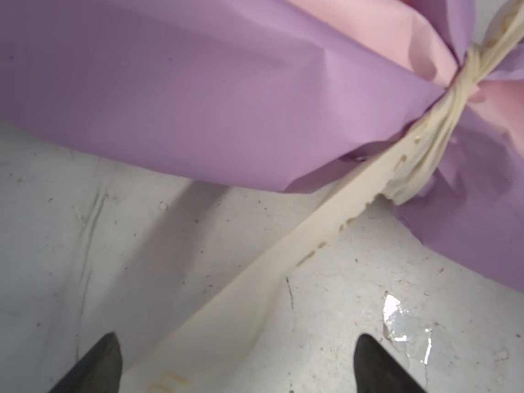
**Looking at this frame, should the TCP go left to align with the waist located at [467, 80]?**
no

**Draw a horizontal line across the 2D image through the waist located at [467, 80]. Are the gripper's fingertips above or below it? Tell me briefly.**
In the 2D image, the gripper's fingertips are below the waist located at [467, 80].

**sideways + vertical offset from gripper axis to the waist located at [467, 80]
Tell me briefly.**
Move 6.8 centimeters right and 7.1 centimeters up.

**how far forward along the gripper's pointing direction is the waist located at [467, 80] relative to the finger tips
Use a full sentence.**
The gripper's remaining advance to be level with the waist located at [467, 80] is 3.1 centimeters.

